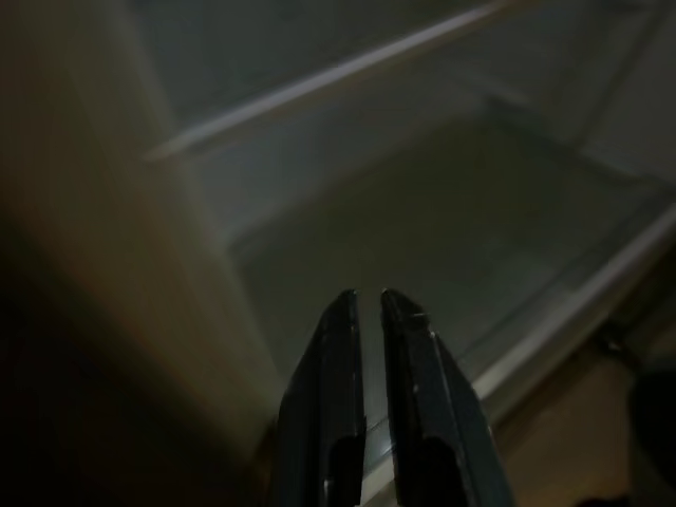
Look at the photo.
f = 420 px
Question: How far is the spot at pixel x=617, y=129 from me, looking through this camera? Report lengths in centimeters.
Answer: ~44.4 cm

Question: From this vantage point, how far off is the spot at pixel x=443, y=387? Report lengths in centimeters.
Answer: ~7.4 cm

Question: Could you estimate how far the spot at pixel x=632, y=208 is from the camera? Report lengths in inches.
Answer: ~16.7 in

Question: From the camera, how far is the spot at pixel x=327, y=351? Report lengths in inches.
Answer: ~3.2 in

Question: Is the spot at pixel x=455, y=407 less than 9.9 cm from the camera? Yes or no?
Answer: yes

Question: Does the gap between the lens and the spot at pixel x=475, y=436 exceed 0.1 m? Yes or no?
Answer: no

